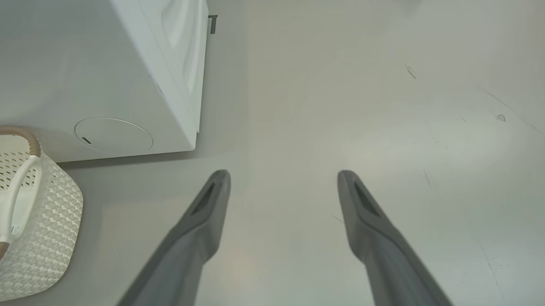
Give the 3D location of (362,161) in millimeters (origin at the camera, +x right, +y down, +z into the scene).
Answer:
(160, 15, 490)

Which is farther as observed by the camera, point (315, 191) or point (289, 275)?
point (315, 191)

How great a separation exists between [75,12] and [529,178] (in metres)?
0.69

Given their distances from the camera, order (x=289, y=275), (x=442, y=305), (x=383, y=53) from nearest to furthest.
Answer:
(x=442, y=305)
(x=289, y=275)
(x=383, y=53)

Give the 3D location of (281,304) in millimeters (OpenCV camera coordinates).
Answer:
(12, 208, 373)

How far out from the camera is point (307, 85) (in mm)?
592

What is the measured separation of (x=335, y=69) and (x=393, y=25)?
0.23 m

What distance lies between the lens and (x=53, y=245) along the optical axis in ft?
1.19

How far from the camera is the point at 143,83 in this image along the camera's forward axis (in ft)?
1.09

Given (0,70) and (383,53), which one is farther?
(383,53)

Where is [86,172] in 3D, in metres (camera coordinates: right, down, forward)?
(-0.341, 0.035, 0.492)

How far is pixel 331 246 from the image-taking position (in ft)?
1.35

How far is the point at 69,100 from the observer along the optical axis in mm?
345

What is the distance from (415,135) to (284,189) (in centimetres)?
27.3

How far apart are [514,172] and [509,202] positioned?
6.7cm

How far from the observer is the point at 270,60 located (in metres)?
0.64

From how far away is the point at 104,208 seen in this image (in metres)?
0.46

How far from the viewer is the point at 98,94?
13.44 inches

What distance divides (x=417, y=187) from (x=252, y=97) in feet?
1.17

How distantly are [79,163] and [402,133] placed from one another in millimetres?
612

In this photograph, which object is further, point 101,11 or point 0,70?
point 0,70

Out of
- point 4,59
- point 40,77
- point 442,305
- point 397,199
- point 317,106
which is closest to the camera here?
point 442,305

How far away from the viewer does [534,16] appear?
28.06 inches
